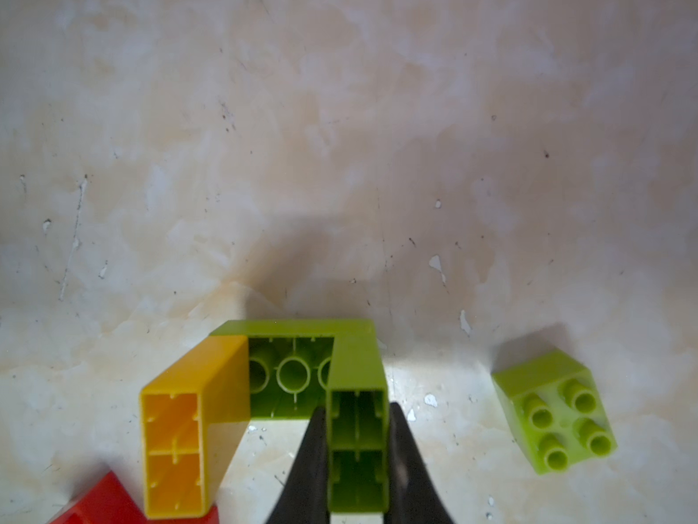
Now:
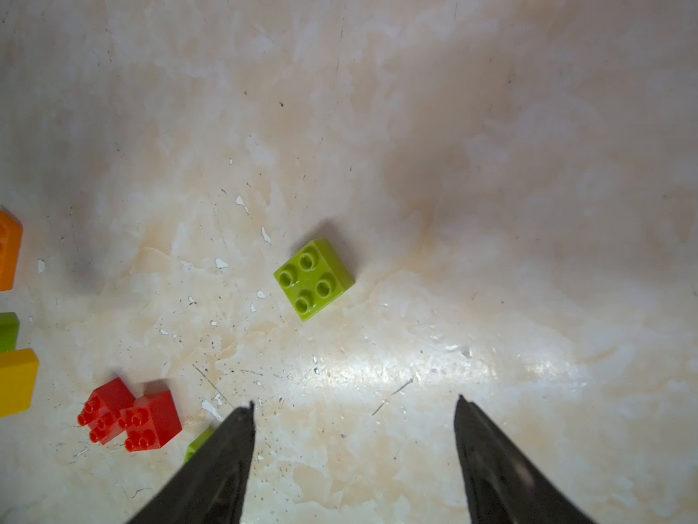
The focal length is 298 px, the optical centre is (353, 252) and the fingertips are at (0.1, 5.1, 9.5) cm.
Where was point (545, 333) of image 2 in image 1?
out of view
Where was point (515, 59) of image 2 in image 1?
out of view
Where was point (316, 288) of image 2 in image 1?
[589, 440]
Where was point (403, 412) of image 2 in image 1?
out of view
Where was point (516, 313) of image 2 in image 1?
out of view
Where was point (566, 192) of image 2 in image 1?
out of view
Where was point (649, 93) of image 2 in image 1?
out of view
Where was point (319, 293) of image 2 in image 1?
[591, 448]
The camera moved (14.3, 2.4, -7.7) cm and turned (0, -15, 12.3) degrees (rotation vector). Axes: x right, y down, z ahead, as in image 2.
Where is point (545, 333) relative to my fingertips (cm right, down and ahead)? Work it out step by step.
Same point in image 1: out of view, so can't triangulate
Estimated depth ~ 14.8 cm
Right of the camera ~ 9.6 cm
Down from the camera ~ 3.8 cm
From the fingertips = (right, down, depth) - fingertips = (9.6, 3.8, 14.8) - (0.1, 5.1, 9.5) = (9.5, -1.3, 5.3) cm
Would the fingertips close on that exact spot? no
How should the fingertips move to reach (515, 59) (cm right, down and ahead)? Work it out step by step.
Same point in image 1: out of view, so can't triangulate
Estimated depth ~ 13.9 cm
Right of the camera ~ 7.6 cm
Down from the camera ~ -8.4 cm
From the fingertips = (right, down, depth) - fingertips = (7.6, -8.4, 13.9) - (0.1, 5.1, 9.5) = (7.5, -13.5, 4.4) cm
Would the fingertips close on that exact spot? no
